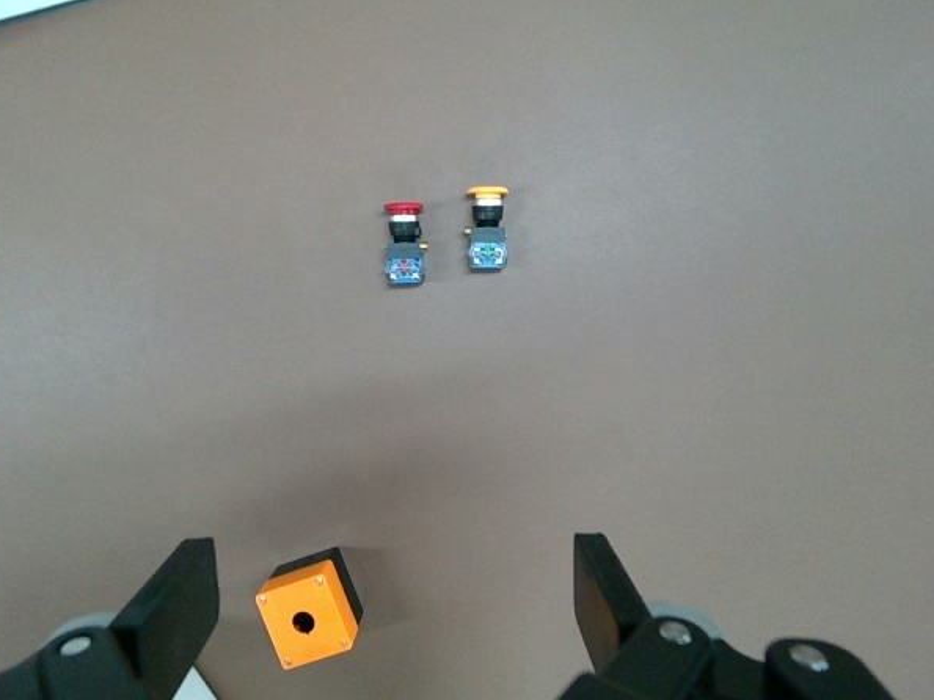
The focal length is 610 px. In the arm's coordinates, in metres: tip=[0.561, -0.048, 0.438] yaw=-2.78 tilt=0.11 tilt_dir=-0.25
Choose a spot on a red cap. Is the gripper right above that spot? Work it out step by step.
Red cap: at (405, 206)
Where the gripper would land: (462, 363)
Offset right in the image ~ -0.050 m
Offset up in the image ~ 0.151 m
Image right, in the arm's axes = (cos(yaw), sin(yaw)) = (cos(-2.78), sin(-2.78)) = (-0.935, -0.354)
Image up, in the arm's axes = (-sin(yaw), cos(yaw)) = (0.354, -0.935)
Move = offset right * image right + offset up * image up = -0.050 * (-0.935, -0.354) + 0.151 * (0.354, -0.935) = (0.100, -0.123) m
Goal = tip + move = (0.561, -0.048) + (0.100, -0.123) = (0.661, -0.171) m
Distance to move = sqrt(0.100**2 + (-0.123)**2) = 0.159 m
Lined up (within 0.02 m)? 0.159 >= 0.02, so no
